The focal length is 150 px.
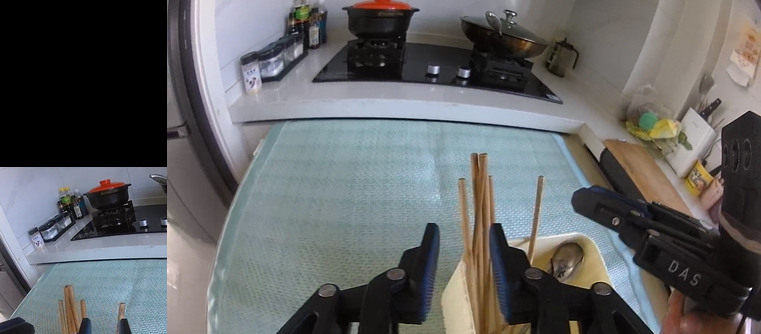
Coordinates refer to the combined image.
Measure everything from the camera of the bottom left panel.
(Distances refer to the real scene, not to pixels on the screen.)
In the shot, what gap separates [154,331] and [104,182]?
68.6 cm

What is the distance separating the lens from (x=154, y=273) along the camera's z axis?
0.42m

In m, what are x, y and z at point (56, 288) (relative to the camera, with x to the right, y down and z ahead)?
(-0.096, 0.134, 0.529)

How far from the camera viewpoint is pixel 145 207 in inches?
33.21

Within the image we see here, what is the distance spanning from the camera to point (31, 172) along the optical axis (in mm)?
833

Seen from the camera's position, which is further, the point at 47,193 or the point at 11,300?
the point at 11,300

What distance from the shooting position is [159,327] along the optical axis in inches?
10.54

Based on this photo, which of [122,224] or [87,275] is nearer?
[87,275]

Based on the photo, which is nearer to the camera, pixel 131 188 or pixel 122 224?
pixel 122 224

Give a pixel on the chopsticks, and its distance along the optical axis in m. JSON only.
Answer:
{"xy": [71, 308], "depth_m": 0.184}

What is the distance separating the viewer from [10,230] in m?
0.71

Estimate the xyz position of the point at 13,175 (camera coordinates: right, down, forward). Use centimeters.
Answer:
(-39.3, -43.4, 72.4)

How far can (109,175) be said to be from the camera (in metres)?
0.94

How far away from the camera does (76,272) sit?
57.0cm

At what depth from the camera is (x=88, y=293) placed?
0.45 metres

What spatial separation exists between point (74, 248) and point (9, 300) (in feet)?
2.94

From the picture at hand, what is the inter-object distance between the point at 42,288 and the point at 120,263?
0.31m

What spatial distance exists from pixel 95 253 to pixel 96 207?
30.7 centimetres
